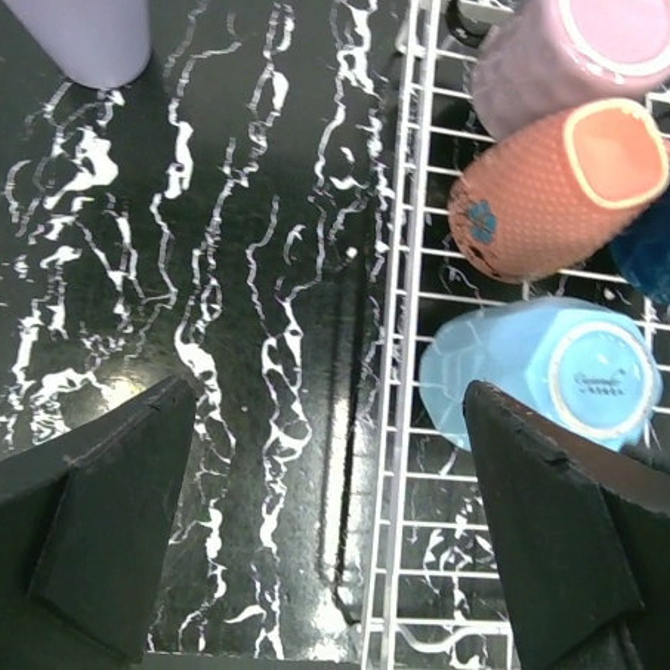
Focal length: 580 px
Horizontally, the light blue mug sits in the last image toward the right.
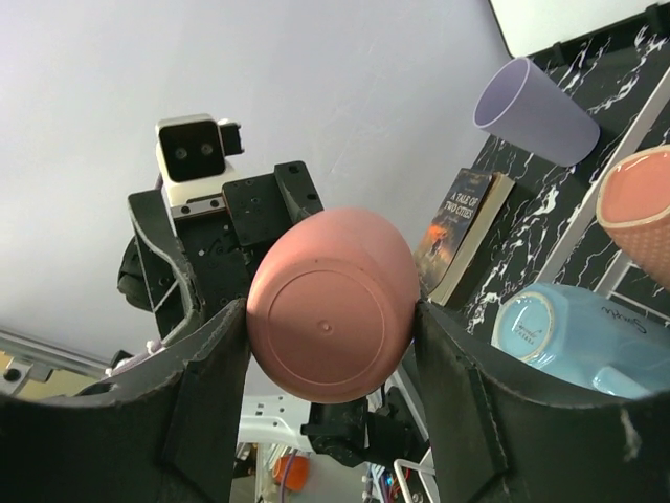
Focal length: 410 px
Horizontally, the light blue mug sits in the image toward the right.
